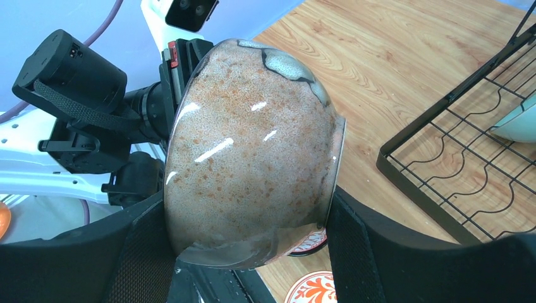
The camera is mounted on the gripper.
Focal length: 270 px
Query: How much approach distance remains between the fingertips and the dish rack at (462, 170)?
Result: About 16.9 centimeters.
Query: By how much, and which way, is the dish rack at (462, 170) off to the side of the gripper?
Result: Right: 31.5 centimeters.
